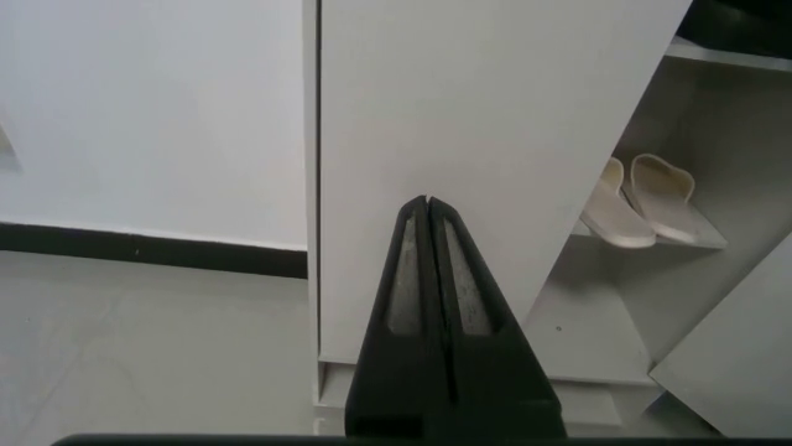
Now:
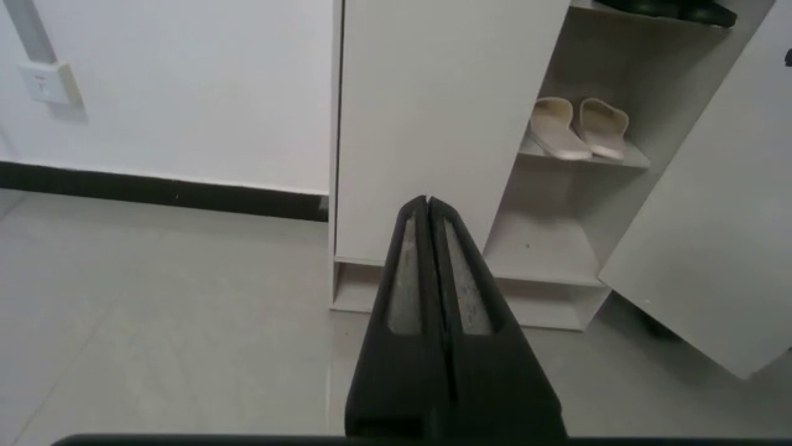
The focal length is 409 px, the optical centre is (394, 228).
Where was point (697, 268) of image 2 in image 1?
out of view
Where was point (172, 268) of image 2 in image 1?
[124, 348]
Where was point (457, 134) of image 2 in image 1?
[479, 227]
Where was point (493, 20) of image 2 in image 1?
[540, 81]
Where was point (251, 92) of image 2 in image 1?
[218, 137]
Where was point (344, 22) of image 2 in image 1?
[314, 85]
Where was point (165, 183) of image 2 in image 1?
[121, 238]
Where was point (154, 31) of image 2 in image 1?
[91, 65]
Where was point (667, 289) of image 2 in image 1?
[752, 410]
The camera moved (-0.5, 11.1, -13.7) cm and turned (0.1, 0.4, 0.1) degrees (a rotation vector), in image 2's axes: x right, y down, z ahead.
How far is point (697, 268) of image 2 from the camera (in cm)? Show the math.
Same point in image 1: out of view, so can't triangulate
Estimated depth: about 53.9 cm
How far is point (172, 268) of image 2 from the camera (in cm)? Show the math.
Same point in image 1: (124, 348)
Lens distortion: small
With the camera's turn undone = (124, 348) rotated by (-0.1, -0.4, -0.1) degrees = (120, 350)
Parallax in y = 350 - 268 = 82 px
Pixels from centre = 350 - 228 = 122 px
Depth = (focal length * move down - pixels from centre * move ahead) / parallax = (409 * 11.1 - 122 * (-13.7)) / 82 = (4539.9 - (-1671.4)) / 82 = 6211.3 / 82 = 75.7 cm
